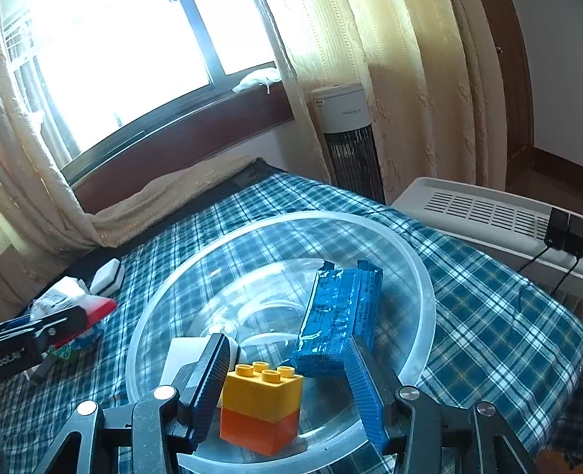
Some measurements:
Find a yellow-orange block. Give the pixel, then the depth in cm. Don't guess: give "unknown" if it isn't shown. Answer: (260,407), 11.0 cm
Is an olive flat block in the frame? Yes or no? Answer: no
